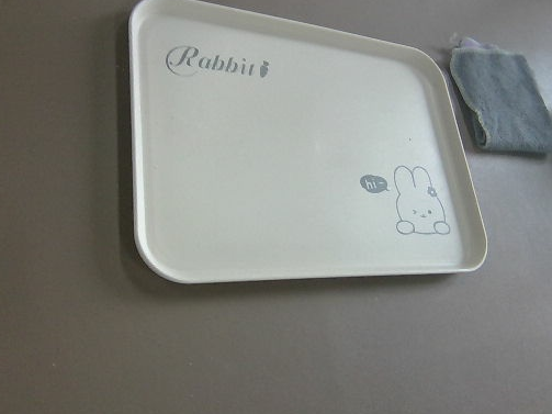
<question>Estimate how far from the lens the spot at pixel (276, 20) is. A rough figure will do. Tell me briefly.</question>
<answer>Looks like 425 mm.</answer>
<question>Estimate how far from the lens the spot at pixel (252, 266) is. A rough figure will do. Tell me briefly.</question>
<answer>Looks like 351 mm.</answer>
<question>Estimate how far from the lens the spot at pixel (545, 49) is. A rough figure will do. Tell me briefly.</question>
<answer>Looks like 638 mm.</answer>
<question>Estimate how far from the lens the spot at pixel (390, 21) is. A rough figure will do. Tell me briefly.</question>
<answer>Looks like 513 mm.</answer>
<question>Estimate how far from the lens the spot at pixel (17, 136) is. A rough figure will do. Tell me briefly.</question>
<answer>Looks like 305 mm.</answer>
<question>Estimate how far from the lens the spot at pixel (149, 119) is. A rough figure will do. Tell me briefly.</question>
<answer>Looks like 349 mm.</answer>
